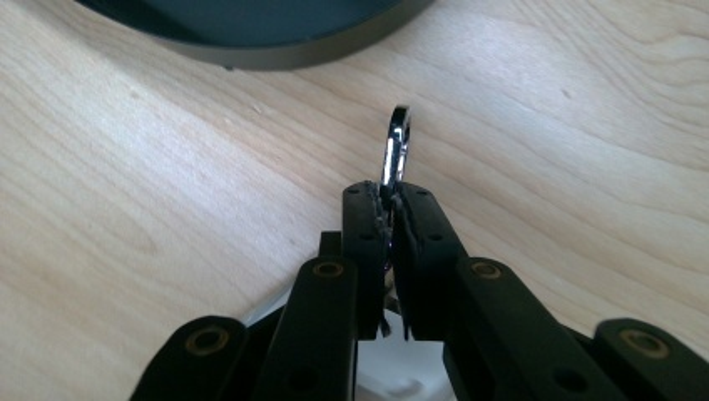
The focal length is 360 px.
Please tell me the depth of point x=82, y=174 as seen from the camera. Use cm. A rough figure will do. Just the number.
12
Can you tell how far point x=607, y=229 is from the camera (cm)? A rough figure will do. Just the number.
12
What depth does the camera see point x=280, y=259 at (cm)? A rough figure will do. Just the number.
13
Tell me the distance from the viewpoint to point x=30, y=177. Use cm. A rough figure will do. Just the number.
12
